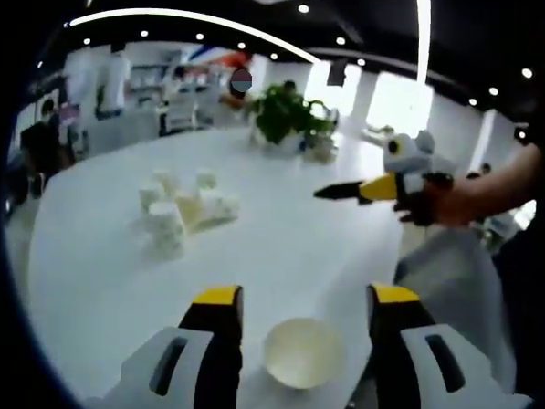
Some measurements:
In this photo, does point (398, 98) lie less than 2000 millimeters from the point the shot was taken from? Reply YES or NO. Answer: NO.
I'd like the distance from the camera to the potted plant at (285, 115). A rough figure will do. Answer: 703 millimeters.
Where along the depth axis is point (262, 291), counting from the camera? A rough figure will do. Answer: 269 millimeters.
